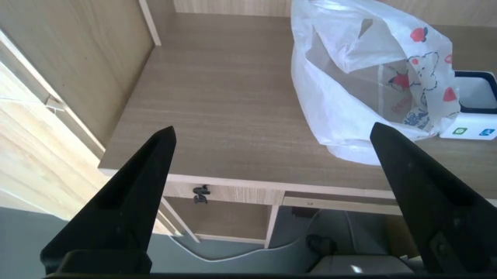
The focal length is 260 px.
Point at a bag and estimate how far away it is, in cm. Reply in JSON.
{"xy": [373, 73], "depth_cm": 53.0}
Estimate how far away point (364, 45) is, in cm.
49.3
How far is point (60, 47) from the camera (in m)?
0.36
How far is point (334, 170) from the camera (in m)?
0.42
